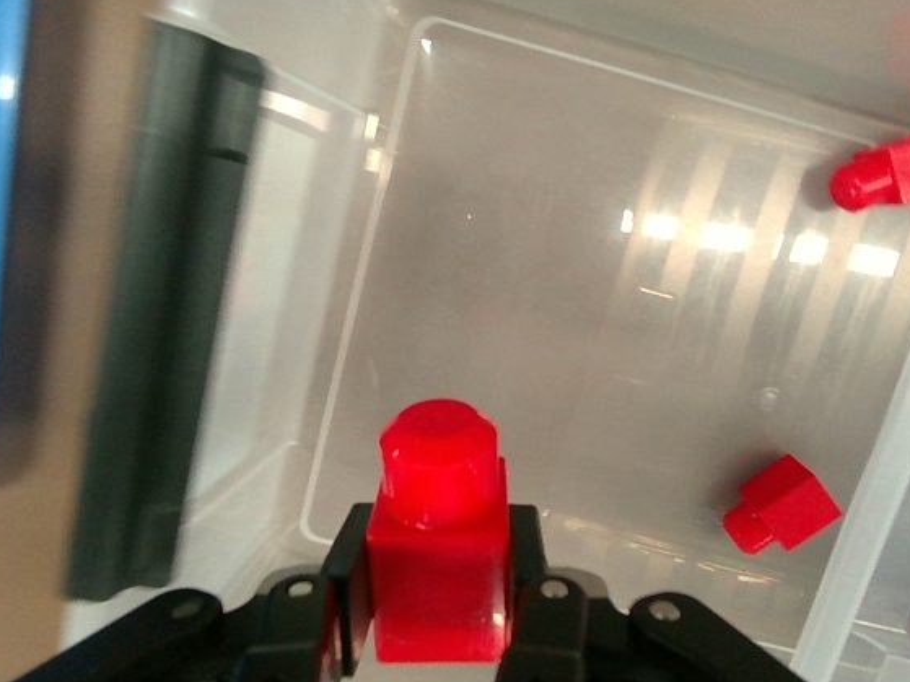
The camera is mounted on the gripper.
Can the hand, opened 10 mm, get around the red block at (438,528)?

no

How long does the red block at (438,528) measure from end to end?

A ruler laid along the red block at (438,528) would read about 58 mm.

